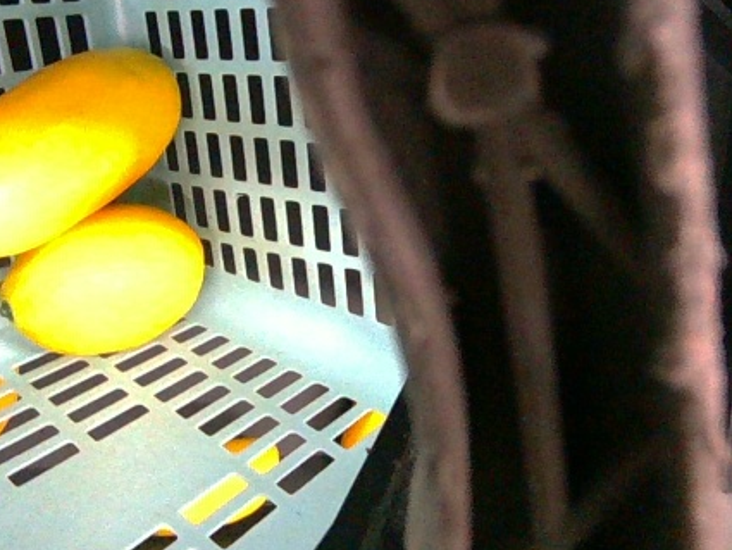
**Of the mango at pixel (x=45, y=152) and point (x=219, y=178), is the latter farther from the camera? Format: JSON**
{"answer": true}

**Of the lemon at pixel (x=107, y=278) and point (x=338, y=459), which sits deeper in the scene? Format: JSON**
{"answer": "lemon at pixel (x=107, y=278)"}

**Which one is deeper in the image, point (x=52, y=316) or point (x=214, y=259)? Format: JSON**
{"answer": "point (x=214, y=259)"}

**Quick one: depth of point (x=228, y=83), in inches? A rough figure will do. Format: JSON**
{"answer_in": 11}

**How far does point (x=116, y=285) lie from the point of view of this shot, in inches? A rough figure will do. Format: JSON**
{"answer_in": 11}

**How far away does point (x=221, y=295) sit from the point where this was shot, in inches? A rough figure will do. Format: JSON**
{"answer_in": 13}

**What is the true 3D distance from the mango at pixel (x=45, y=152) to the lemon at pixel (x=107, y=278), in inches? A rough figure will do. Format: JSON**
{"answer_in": 2}

